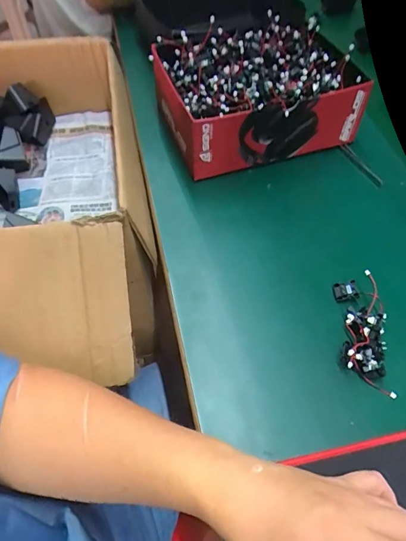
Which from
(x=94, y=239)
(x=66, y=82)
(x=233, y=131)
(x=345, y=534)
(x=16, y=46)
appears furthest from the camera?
(x=66, y=82)

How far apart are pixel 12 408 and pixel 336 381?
289mm

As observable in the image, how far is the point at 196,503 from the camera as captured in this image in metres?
0.281

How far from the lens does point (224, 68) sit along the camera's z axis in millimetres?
485

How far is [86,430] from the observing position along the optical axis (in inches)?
12.44

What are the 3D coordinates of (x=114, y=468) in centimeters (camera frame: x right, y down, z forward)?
(-6.9, 15.5, 30.6)

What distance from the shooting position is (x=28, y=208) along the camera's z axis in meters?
0.573

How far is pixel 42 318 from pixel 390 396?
35.2 centimetres

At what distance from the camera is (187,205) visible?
0.497m

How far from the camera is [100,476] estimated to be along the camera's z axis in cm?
31.3

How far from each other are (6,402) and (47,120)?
47.3cm

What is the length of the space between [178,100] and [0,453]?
427 millimetres

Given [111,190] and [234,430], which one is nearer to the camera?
[234,430]

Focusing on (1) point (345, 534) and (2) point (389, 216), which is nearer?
(1) point (345, 534)

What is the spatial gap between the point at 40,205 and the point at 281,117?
359 mm

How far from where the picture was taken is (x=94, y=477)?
0.315m

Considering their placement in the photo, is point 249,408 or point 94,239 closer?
point 249,408

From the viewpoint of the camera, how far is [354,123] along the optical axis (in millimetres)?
507

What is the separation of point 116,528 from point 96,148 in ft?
1.727

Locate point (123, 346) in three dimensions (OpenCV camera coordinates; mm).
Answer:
(-87, 83, 429)

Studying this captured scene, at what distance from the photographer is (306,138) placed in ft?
1.654

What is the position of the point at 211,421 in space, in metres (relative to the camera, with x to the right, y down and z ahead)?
(0.007, 0.136, 0.352)

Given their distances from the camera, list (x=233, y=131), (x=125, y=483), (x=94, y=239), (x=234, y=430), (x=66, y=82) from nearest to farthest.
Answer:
1. (x=125, y=483)
2. (x=234, y=430)
3. (x=94, y=239)
4. (x=233, y=131)
5. (x=66, y=82)
